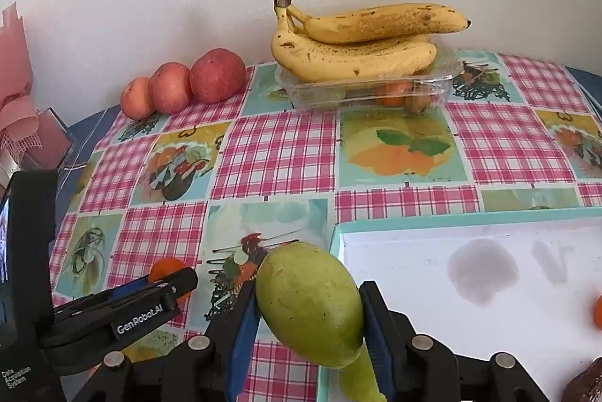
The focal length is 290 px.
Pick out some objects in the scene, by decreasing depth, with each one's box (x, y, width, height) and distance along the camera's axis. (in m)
1. red peach: [120, 77, 35, 44], 0.371 m
2. red peach: [149, 62, 44, 53], 0.345 m
3. red peach: [190, 48, 56, 56], 0.327 m
4. small orange tomato: [374, 80, 39, 27], 0.243 m
5. clear plastic container: [275, 39, 187, 73], 0.227 m
6. green fruit: [256, 242, 107, 127], 0.096 m

